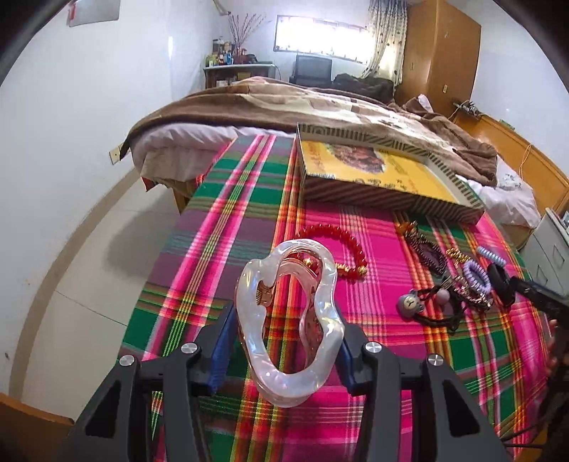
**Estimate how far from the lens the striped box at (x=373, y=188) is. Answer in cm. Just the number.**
24.1

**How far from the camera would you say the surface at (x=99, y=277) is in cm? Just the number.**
71.4

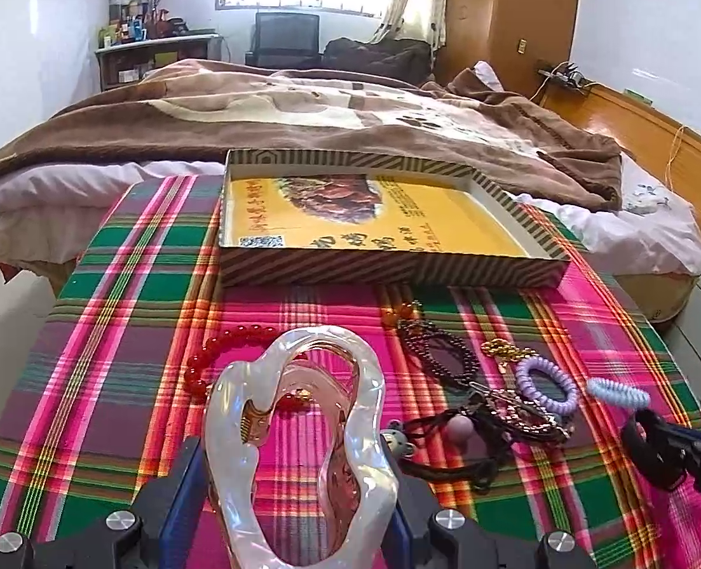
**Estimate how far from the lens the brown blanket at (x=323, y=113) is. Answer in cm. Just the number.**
96.2

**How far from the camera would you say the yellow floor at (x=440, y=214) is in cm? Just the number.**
44.1

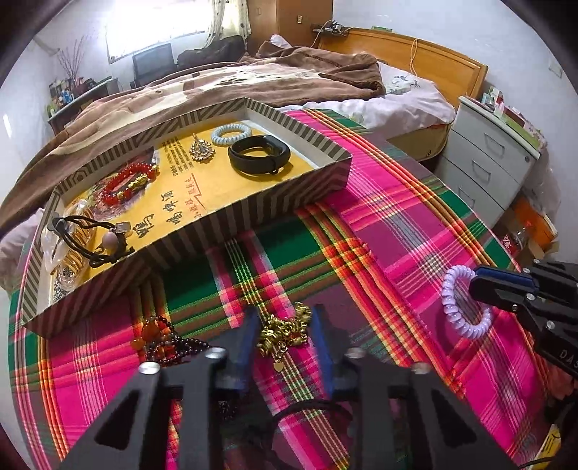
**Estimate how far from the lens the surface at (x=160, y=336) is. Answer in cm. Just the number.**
11.4

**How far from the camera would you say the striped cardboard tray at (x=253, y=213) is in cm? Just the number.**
15.2

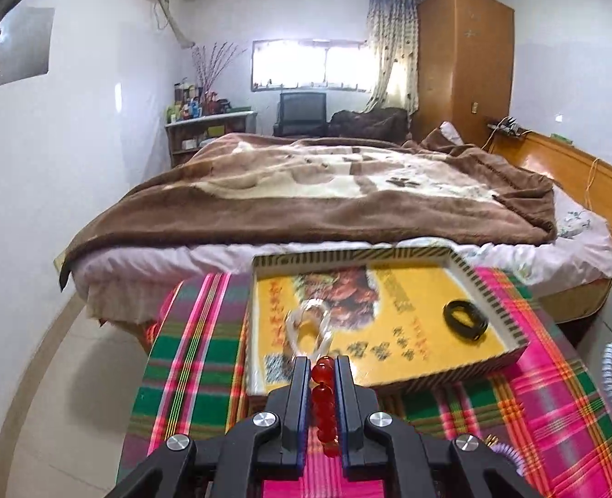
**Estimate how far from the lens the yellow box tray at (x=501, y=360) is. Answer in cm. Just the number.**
24.5

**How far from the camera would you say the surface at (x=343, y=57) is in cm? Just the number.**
229.1

